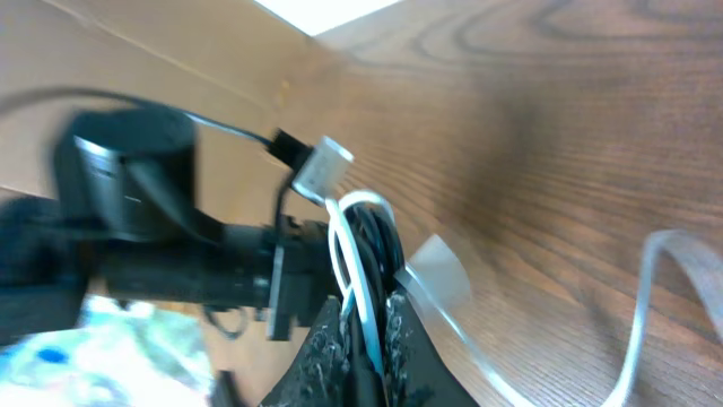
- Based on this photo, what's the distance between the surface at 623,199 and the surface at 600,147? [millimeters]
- 47 mm
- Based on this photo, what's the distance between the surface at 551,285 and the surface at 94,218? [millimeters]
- 310 mm
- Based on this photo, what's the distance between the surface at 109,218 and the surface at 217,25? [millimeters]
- 816 mm
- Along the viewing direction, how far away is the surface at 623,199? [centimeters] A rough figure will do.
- 26 cm
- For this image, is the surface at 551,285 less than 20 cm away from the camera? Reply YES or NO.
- NO
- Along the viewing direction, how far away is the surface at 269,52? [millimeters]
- 937 mm
